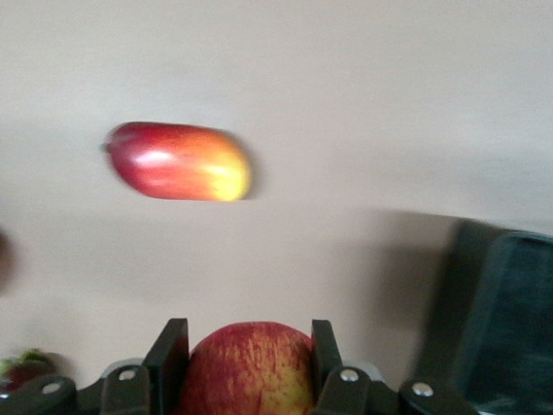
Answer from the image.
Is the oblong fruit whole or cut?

The oblong fruit looks whole.

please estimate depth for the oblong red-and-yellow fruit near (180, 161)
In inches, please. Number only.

12.4

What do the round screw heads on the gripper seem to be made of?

They seem to be made of shiny metal.

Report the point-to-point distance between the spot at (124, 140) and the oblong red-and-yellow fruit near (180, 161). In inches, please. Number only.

2.0

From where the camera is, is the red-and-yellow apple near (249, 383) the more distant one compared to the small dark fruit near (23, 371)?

no

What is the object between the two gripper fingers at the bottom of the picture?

An apple

